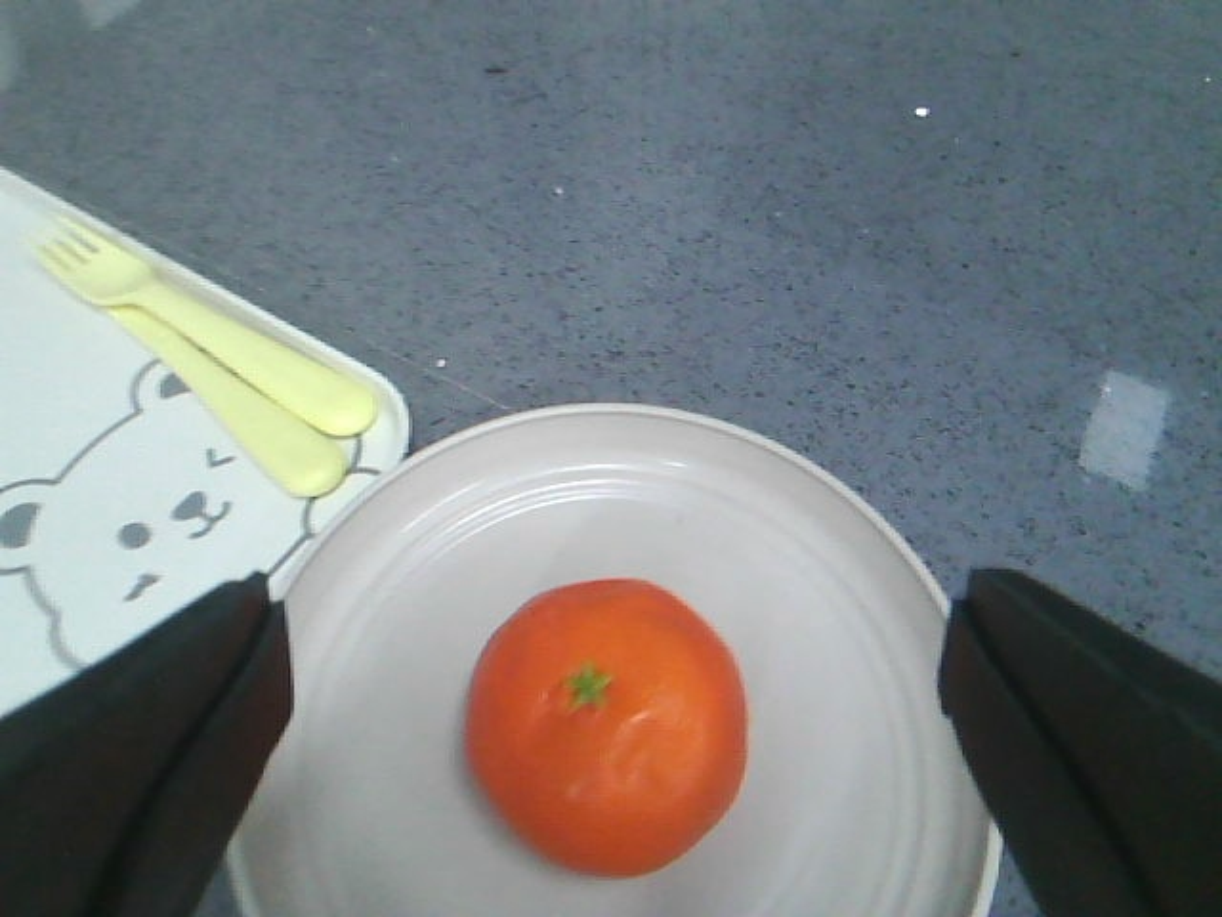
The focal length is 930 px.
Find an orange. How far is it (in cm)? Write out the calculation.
Pixel: (604, 702)
Endpoints: (505, 622), (711, 828)
Apparent span = √((711 − 505)² + (828 − 622)²) = 291 px
True span ≈ 6.8 cm
Depth = focal length × true span ÷ apparent span = 930 × 6.8 ÷ 291 = 21.7 cm
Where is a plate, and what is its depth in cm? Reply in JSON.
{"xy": [860, 816], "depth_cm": 24.5}
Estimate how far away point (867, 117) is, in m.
0.432
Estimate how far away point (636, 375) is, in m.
0.340
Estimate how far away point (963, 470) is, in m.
0.312
